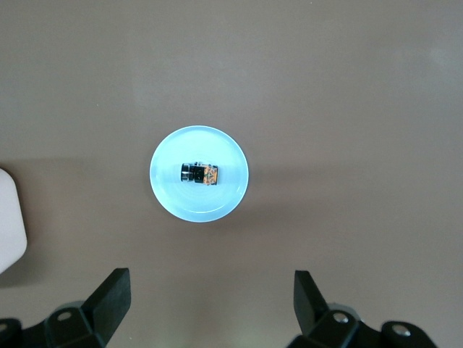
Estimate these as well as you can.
the blue plate width: 0.184 meters
